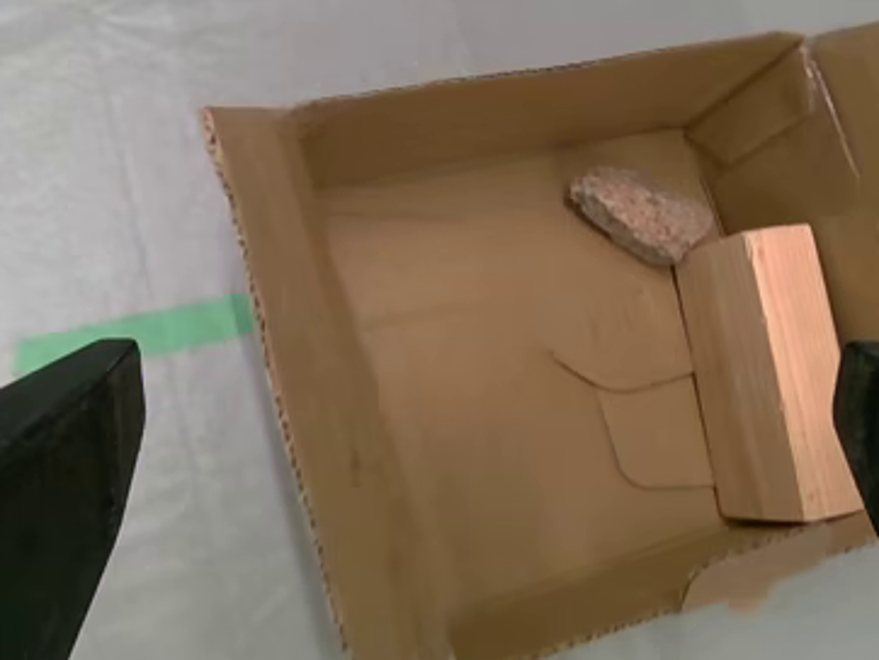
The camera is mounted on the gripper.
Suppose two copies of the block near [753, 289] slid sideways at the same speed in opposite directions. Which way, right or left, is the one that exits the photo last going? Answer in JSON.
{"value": "left"}

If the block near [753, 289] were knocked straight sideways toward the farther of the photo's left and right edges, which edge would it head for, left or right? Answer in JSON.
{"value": "left"}

